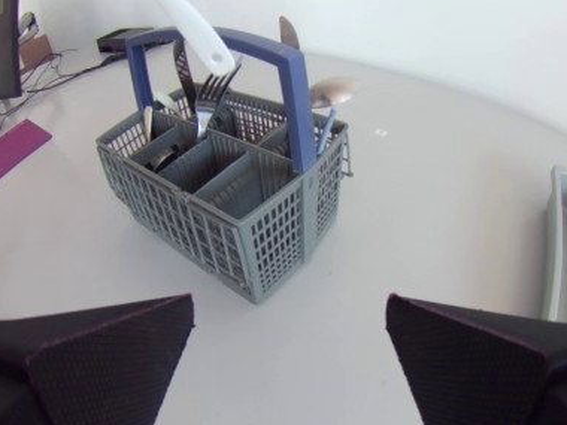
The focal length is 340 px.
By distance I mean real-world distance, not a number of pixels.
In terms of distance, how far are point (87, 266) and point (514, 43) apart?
0.792m

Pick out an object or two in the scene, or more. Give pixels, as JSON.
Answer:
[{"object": "white utensil", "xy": [184, 15]}, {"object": "basket", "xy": [221, 173]}]

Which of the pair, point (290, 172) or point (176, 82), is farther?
point (176, 82)

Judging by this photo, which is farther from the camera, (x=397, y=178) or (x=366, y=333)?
(x=397, y=178)

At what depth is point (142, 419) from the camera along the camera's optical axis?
7.1cm

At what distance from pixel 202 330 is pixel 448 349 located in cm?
26.1

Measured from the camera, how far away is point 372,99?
58.2 centimetres

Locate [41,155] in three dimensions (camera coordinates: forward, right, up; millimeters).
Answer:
(543, -483, 113)

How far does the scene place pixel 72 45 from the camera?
147.9 cm

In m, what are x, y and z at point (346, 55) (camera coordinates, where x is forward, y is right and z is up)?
(0.736, 0.148, 0.372)

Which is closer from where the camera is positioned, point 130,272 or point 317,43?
point 130,272

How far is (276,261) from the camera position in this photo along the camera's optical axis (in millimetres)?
291

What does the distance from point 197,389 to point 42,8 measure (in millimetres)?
2372

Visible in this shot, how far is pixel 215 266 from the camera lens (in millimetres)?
294

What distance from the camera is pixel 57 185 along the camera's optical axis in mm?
467

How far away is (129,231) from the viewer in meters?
0.383

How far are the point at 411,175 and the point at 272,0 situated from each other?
2.018 feet

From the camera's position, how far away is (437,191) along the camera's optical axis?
401 millimetres
